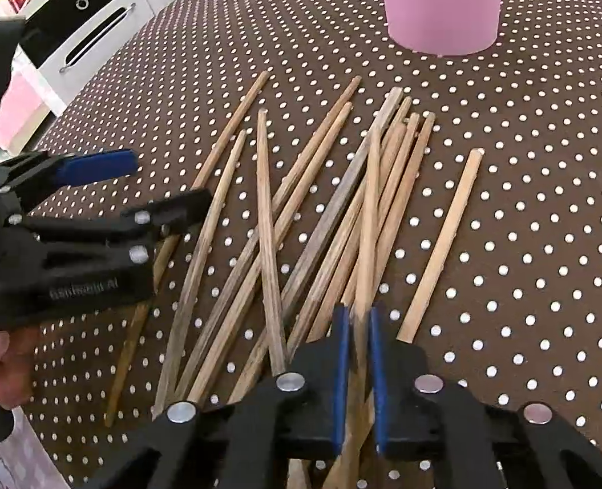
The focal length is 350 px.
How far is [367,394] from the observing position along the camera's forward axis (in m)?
0.116

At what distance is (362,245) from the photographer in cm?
13.8

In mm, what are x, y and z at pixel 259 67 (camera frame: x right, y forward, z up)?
(-34, 232, 127)

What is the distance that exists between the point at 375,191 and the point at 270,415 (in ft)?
0.348

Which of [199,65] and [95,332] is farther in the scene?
[199,65]

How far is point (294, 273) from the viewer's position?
14.6 centimetres

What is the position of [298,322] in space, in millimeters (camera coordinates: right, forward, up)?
(-2, 135, -30)

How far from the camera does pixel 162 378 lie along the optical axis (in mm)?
141

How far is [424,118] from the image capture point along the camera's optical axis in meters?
0.167

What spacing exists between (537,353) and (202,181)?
181 mm

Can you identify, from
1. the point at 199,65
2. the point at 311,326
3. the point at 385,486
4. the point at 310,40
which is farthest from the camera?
the point at 199,65

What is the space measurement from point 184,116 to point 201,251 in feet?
0.394

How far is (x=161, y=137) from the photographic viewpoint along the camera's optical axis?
0.227 metres

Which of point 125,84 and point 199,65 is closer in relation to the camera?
point 199,65

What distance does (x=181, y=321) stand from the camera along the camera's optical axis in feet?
0.500

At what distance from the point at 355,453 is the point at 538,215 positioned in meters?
0.122

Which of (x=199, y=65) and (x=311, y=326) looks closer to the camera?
(x=311, y=326)

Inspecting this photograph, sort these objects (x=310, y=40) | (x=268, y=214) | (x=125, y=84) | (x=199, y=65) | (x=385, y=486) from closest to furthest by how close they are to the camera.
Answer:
(x=385, y=486), (x=268, y=214), (x=310, y=40), (x=199, y=65), (x=125, y=84)

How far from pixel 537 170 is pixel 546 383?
3.84 inches

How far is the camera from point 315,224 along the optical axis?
0.520ft

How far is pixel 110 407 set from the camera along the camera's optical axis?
14.4cm

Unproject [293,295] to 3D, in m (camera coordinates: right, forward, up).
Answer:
(-0.003, 0.141, -0.020)

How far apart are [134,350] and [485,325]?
159 mm
